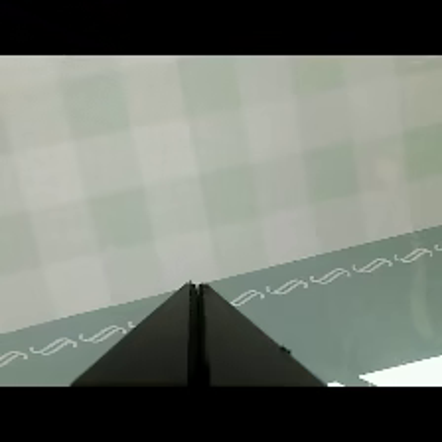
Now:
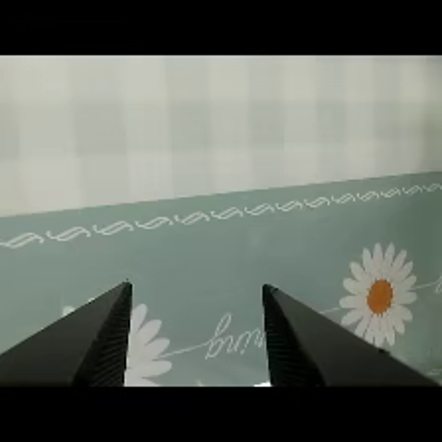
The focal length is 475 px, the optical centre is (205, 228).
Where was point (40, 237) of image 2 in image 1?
[75, 342]
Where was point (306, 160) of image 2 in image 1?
[392, 208]
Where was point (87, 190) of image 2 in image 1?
[118, 287]
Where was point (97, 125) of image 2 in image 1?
[120, 217]
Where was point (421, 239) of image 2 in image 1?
out of view
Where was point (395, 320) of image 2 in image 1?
out of view
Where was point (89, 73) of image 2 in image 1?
[104, 164]
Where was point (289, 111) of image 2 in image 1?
[361, 152]
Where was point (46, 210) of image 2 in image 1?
[77, 314]
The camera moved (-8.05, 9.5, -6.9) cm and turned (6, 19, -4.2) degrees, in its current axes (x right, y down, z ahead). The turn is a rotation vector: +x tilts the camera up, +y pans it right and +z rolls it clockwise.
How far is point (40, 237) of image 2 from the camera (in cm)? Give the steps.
Match in image 1: (75, 342)
Lens distortion: small
With the camera's turn undone = (75, 342) rotated by (-6, -19, 4.2) degrees = (-140, 403)
Parallax in x = -140 - 40 = -180 px
Pixels from centre = -140 - 205 = -345 px
Depth = (focal length * move right - pixels from centre * move ahead) / parallax = (475 * (-8.05) - (-345) * (-6.9)) / (-180) = (-3823.75 - 2380.5) / (-180) = -6204.25 / (-180) = 34.5 cm
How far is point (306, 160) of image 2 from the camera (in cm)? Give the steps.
Match in image 1: (392, 208)
Lens distortion: small
With the camera's turn undone = (392, 208) rotated by (-6, -19, 4.2) degrees = (225, 265)
Parallax in y = 265 - 160 = 105 px
Pixels from centre = 265 - 228 = 37 px
Depth = (focal length * move down - pixels from centre * move ahead) / parallax = (475 * 9.5 - 37 * (-6.9)) / 105 = (4512.5 - (-255.3)) / 105 = 4767.8 / 105 = 45.4 cm
